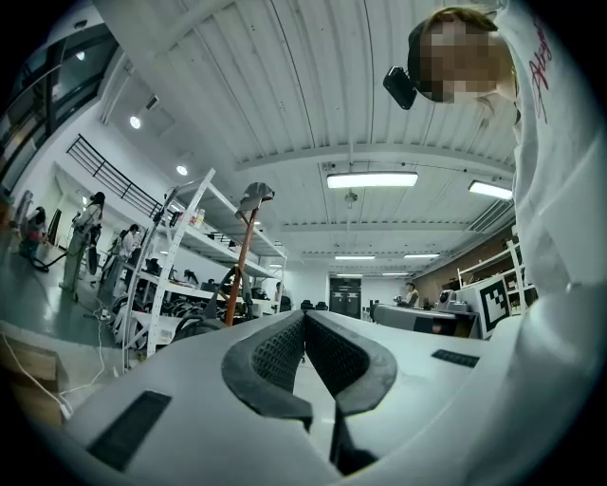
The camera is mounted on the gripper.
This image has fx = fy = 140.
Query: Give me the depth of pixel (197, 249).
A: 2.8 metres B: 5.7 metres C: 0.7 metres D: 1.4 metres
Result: D
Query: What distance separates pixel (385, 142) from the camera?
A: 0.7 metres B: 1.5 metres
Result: B
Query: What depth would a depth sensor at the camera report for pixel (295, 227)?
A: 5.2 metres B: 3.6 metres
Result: B
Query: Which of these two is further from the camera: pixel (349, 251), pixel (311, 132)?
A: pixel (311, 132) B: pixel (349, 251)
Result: B
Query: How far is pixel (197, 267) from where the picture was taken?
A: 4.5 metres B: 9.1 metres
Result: A
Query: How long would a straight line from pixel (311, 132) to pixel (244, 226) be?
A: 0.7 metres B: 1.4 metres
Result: B
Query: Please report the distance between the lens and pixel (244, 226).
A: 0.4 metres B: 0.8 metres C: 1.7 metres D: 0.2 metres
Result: C
